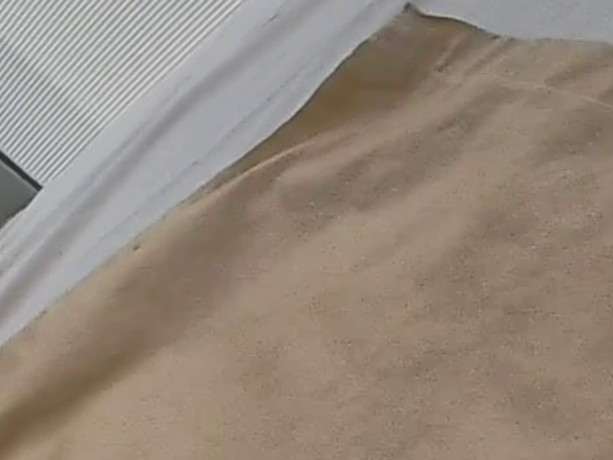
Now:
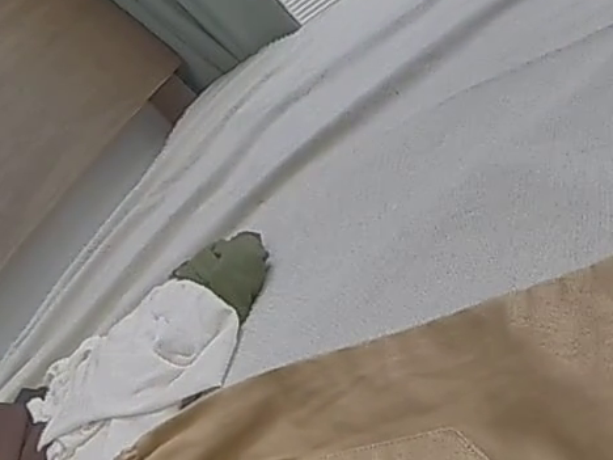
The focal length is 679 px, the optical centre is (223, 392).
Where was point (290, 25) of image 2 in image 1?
[32, 193]
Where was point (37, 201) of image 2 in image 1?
out of view
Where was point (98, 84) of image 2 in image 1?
out of view
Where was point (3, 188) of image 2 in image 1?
out of view
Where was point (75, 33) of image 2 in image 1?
out of view
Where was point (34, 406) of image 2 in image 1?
out of view
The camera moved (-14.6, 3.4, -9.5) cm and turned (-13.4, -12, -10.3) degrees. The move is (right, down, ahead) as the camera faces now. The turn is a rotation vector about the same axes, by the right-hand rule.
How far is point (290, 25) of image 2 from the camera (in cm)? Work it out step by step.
Match in image 1: (32, 193)
Lens distortion: too large to triangulate
Depth by eye ≈ 125.7 cm
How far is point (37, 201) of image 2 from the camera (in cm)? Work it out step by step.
Match in image 1: out of view, so can't triangulate
Depth by eye ≈ 115.1 cm
